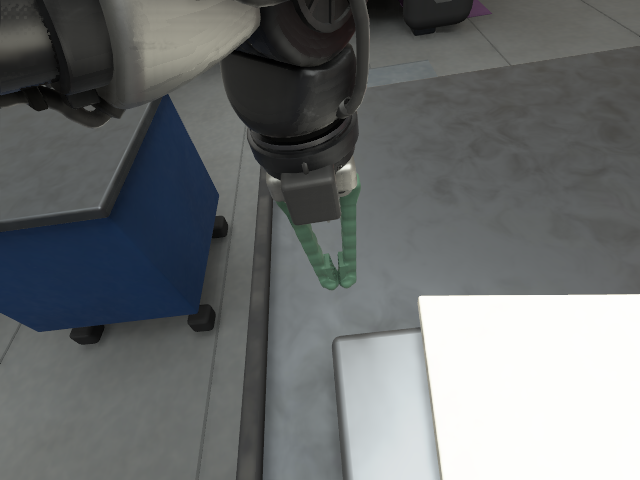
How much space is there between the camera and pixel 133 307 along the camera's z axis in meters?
1.292

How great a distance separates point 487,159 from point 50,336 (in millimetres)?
2036

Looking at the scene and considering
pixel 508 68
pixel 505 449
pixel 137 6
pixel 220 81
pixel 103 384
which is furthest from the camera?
pixel 220 81

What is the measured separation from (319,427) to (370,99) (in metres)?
0.764

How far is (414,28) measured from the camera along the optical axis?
3.078 metres

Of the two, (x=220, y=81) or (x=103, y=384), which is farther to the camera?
(x=220, y=81)

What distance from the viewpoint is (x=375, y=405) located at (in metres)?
0.311

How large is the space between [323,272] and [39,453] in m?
1.703

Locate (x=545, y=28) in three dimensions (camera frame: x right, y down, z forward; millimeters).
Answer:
(1989, -1866, 2952)

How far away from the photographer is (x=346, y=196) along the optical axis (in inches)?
9.85

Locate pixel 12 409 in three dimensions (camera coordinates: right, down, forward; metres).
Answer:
(-1.332, 0.734, 1.450)

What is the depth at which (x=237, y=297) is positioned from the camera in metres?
1.654

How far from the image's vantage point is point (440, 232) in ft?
1.912

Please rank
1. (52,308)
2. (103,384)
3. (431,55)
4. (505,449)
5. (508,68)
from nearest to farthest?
1. (505,449)
2. (508,68)
3. (52,308)
4. (103,384)
5. (431,55)

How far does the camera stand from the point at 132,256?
1.043m

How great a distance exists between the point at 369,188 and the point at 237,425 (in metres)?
1.116

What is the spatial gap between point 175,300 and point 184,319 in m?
0.393

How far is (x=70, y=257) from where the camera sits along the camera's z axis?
1028 millimetres

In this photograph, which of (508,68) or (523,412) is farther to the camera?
(508,68)

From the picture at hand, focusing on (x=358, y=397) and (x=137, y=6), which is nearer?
(x=137, y=6)

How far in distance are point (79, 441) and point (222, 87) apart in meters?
2.777

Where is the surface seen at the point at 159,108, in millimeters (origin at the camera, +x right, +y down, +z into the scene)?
(-605, -496, 1262)

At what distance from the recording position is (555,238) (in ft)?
1.792
